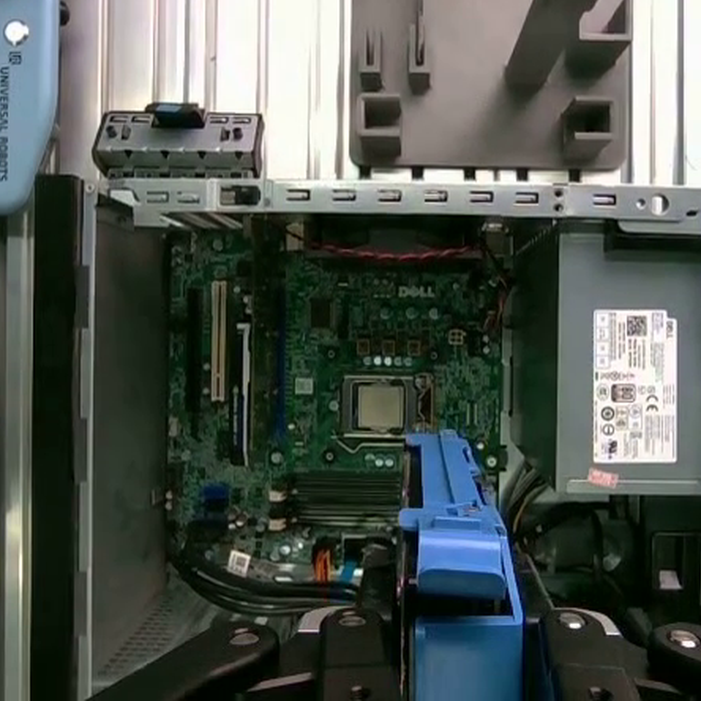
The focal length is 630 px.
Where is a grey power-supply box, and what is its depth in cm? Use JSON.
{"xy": [626, 371], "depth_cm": 31.4}
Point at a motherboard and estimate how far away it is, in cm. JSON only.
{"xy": [367, 371], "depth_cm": 45.2}
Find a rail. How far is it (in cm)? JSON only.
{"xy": [455, 567], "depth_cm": 11.7}
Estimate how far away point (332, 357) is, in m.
0.454
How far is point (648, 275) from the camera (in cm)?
31.5
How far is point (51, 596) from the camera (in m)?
0.299
